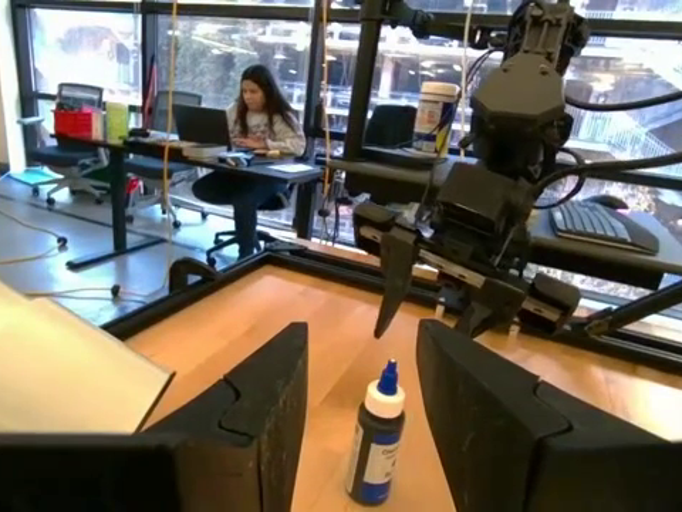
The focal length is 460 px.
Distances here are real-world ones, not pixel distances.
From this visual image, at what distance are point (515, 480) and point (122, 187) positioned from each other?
10.715ft

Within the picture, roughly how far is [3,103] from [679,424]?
5.20 meters

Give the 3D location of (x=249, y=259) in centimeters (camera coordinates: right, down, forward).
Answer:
(-15.7, 0.6, 77.7)

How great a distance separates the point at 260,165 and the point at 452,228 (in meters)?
1.94

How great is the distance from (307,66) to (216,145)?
4.623 ft

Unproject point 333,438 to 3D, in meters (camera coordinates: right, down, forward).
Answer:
(-0.008, 0.168, 0.422)

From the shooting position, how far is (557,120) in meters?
0.34

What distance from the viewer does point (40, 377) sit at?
233 mm

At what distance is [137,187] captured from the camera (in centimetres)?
359.4

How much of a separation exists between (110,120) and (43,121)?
234.0 centimetres

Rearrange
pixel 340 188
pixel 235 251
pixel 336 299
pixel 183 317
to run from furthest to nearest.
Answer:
pixel 235 251, pixel 340 188, pixel 336 299, pixel 183 317

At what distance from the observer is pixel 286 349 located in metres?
0.09

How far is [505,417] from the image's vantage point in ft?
0.22

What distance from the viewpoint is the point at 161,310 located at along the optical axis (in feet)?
1.91

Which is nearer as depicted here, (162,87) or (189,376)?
(189,376)

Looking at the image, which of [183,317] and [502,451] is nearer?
[502,451]

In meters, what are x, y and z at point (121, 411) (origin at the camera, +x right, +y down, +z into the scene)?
(-0.122, 0.086, 0.245)

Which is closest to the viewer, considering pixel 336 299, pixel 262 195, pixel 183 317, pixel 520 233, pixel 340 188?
pixel 520 233

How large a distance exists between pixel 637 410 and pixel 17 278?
9.319 ft

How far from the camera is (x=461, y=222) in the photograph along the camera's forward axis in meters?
0.36

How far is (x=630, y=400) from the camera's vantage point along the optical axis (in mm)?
552

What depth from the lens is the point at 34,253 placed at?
9.021ft

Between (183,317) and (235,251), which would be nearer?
(183,317)
